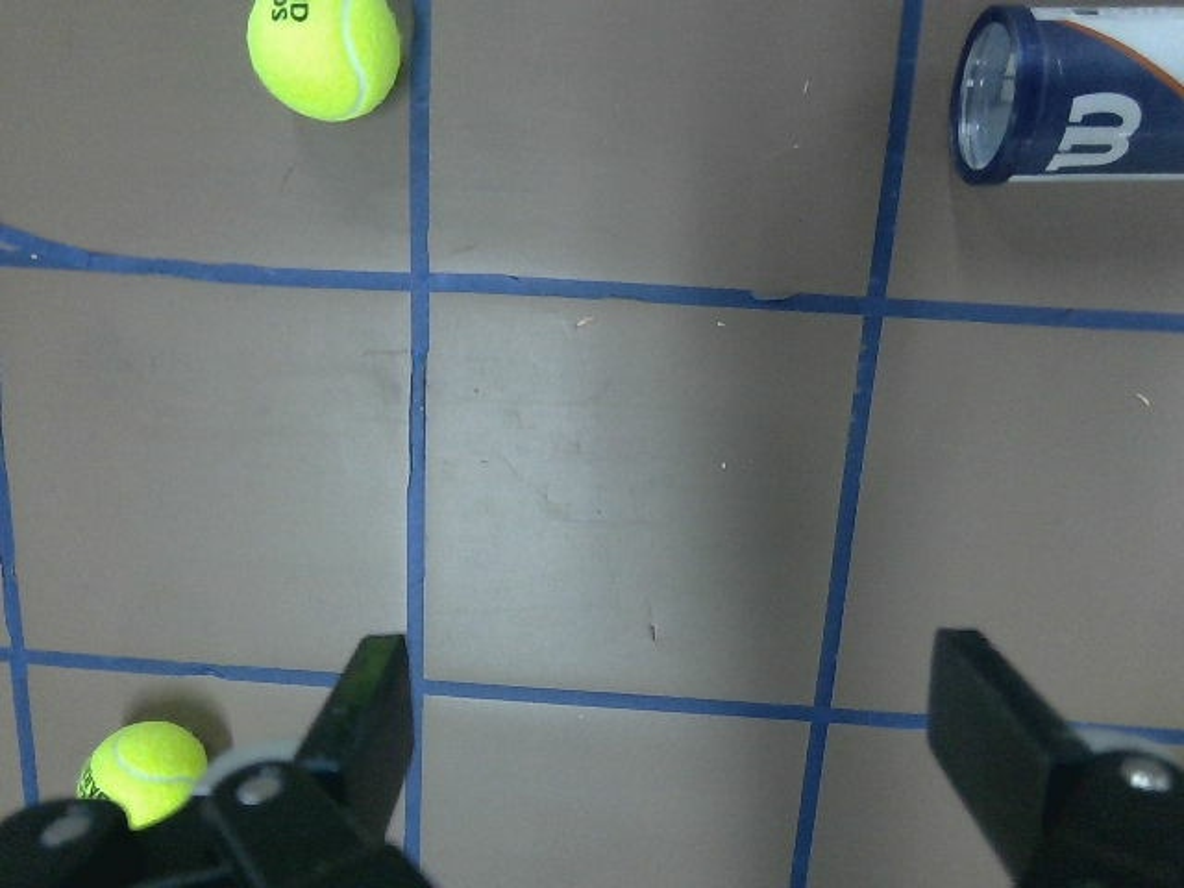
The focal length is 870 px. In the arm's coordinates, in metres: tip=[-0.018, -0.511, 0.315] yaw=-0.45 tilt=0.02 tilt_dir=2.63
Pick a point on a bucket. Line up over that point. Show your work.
Bucket: pixel (1081, 93)
Going straight down, the gripper lands at: (651, 393)
Gap right in the picture ≈ 0.179 m
Gap up in the picture ≈ 0.136 m
Picture right, in the arm's axes = (cos(yaw), sin(yaw)) = (cos(-0.45), sin(-0.45)) = (0.900, -0.435)
Picture up, in the arm's axes = (-sin(yaw), cos(yaw)) = (0.435, 0.900)
Move = gap right * picture right + gap up * picture up = 0.179 * (0.900, -0.435) + 0.136 * (0.435, 0.900) = (0.220, 0.045) m
Goal = tip + move = (-0.018, -0.511) + (0.220, 0.045) = (0.202, -0.466) m
Length of the move = sqrt(0.220^2 + 0.045^2) = 0.225 m
Lined up already (within 0.02 m)? 0.225 >= 0.02, so no
